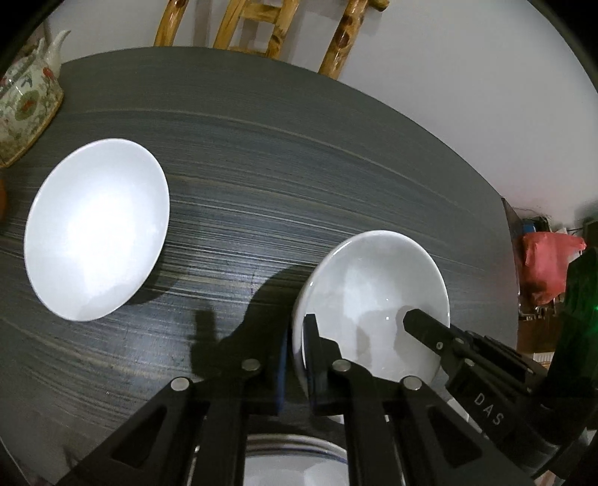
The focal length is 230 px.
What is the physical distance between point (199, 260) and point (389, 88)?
0.51 meters

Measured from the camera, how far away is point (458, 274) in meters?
0.23

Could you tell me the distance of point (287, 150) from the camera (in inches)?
7.17

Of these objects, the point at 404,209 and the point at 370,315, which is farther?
the point at 404,209

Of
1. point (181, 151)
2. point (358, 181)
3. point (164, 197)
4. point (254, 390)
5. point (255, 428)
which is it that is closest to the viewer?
point (254, 390)

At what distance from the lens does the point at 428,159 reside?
266 mm

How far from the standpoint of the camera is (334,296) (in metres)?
0.14

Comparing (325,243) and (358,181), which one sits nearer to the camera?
(325,243)

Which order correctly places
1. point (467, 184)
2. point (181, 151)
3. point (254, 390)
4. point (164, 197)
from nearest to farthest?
1. point (254, 390)
2. point (164, 197)
3. point (181, 151)
4. point (467, 184)

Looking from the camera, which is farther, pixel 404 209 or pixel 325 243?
pixel 404 209

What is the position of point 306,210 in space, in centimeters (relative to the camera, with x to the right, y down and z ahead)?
(0.8, -3.3, 17.4)

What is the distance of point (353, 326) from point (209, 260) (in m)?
0.10

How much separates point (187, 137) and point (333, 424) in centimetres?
26.1

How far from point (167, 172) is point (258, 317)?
0.12 m

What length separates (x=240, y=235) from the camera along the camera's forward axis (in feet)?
0.50

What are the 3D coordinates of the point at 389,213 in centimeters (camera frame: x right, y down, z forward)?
(9.1, -3.9, 20.6)

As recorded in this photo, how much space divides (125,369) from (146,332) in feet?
0.11

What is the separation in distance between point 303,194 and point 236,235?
0.06m

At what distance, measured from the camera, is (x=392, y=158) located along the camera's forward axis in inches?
9.13

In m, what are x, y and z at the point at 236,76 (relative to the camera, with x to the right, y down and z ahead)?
(-0.065, -0.193, 0.186)

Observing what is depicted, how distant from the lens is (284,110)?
0.635 ft

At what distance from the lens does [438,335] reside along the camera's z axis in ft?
0.37

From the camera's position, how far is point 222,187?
155 mm
